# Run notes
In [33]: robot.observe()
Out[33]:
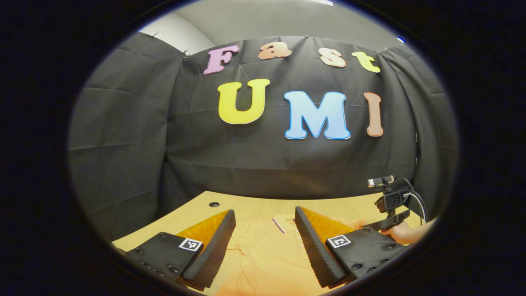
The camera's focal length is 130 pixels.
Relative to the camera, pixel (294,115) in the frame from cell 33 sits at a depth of 656 mm.
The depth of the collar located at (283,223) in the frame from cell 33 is 447 mm.
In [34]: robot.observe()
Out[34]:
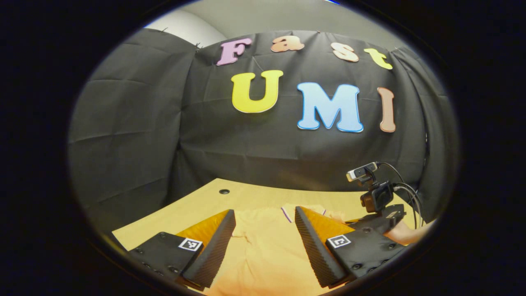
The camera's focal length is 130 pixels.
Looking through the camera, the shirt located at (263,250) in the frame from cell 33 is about 292 mm away.
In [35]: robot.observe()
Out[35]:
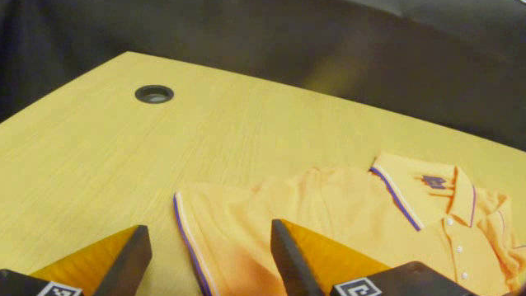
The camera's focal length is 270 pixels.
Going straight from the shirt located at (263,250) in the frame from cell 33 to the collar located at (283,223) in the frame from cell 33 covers 175 mm.
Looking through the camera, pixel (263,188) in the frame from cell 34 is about 691 mm away.
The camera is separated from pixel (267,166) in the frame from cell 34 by 746 mm.
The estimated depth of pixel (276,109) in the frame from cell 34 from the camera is 690 mm.
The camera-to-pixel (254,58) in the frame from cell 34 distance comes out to 664 mm.
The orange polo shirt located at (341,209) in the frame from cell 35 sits 226 mm from the camera.
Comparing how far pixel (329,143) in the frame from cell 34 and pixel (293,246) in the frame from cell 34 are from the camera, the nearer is pixel (293,246) in the frame from cell 34.
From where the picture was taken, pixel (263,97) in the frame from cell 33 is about 686 mm away.
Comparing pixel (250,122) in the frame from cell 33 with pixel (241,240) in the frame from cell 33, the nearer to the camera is pixel (241,240) in the frame from cell 33.
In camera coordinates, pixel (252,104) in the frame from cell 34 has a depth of 719 mm.
